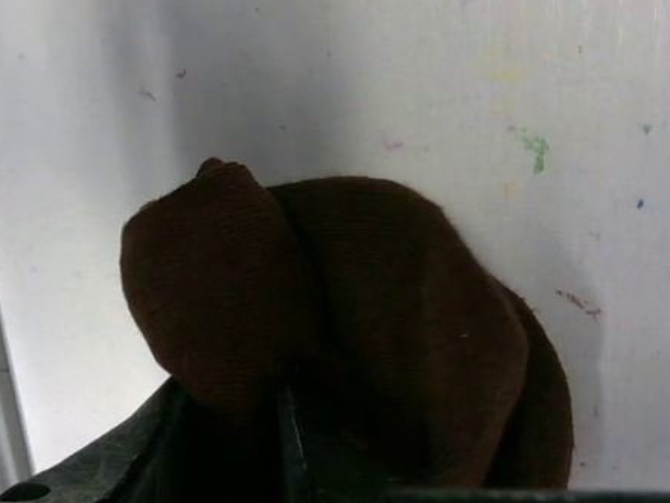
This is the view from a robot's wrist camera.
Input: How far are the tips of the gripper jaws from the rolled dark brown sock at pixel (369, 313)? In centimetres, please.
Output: roughly 4 centimetres
